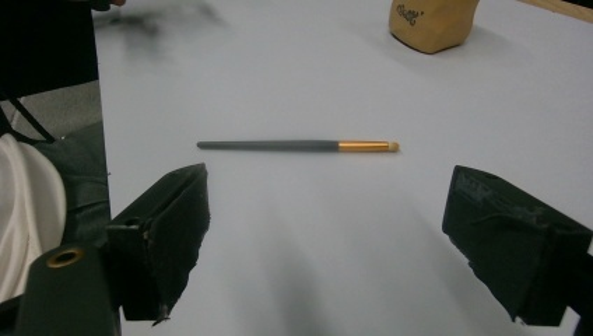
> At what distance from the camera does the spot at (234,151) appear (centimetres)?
23.4 cm
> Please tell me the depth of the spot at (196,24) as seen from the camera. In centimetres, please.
40.8 cm
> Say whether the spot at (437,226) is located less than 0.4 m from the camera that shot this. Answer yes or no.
Yes
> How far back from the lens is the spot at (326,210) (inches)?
7.5 in
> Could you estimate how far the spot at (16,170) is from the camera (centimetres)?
23.5 cm
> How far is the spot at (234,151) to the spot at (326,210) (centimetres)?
8.8 cm
